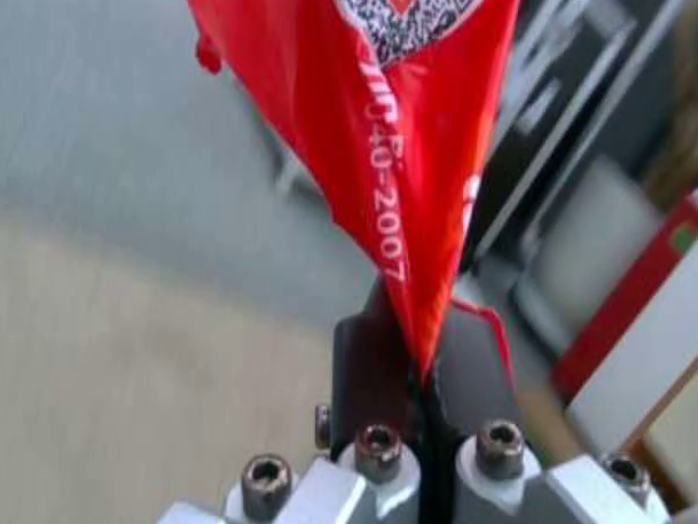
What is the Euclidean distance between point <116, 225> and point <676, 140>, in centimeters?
172.8 centimeters.
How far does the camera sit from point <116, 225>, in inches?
35.5 inches.
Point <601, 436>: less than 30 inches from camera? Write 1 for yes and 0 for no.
0
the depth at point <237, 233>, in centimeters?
113.5 centimeters.
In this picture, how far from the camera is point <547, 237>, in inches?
72.5 inches.
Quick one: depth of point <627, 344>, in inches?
52.7 inches.
